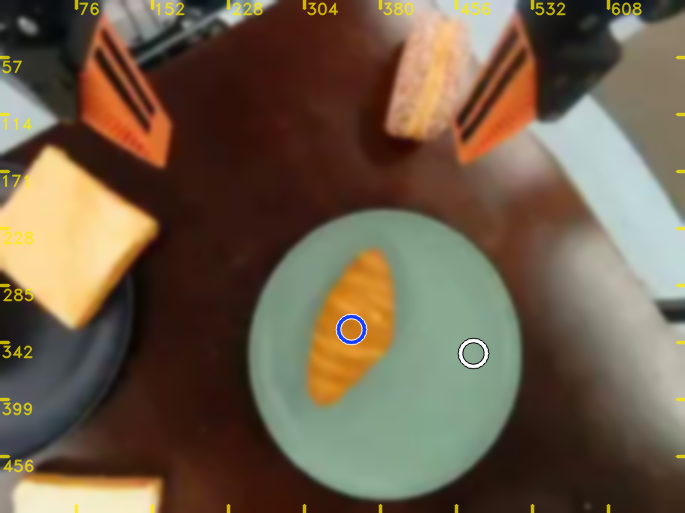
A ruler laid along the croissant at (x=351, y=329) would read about 12.7 centimeters.
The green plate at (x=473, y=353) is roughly 25.2 centimeters across.
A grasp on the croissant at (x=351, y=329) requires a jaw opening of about 6.5 centimeters.
